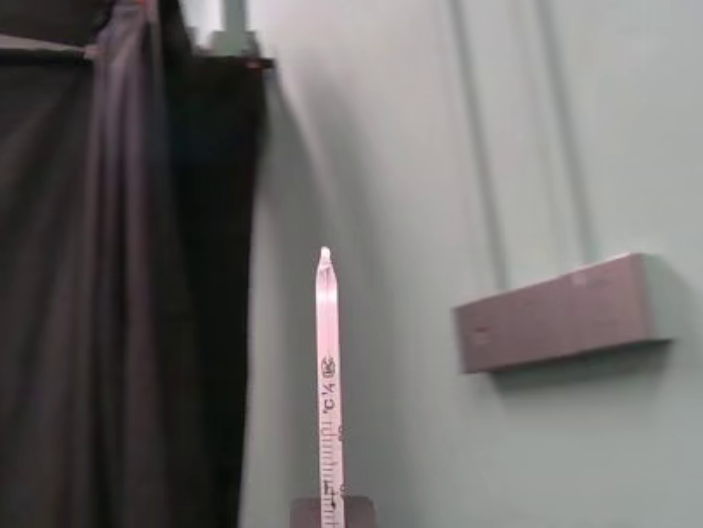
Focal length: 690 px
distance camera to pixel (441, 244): 97.5 cm
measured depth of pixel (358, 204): 115.6 cm
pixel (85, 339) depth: 106.5 cm
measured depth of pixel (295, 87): 135.4 cm
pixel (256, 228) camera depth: 142.3 cm
